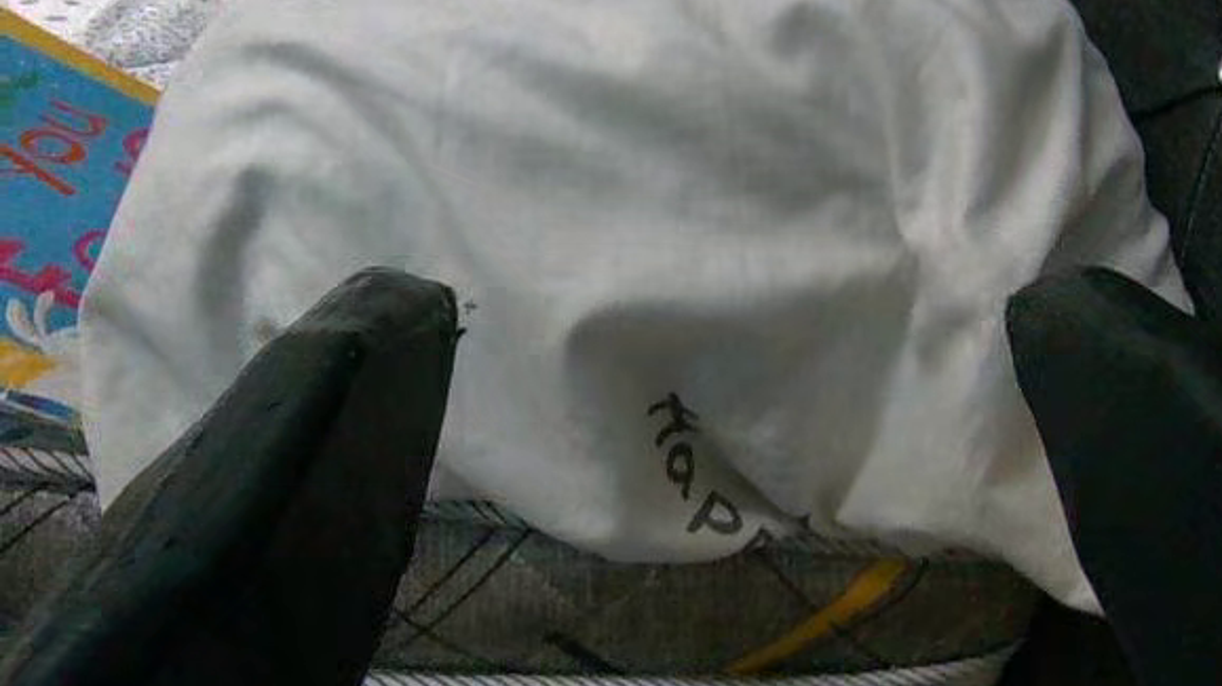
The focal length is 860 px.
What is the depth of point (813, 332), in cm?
23.4
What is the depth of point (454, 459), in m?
0.24
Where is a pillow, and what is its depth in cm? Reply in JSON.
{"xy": [632, 125], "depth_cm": 22.7}
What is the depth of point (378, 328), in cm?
7.9
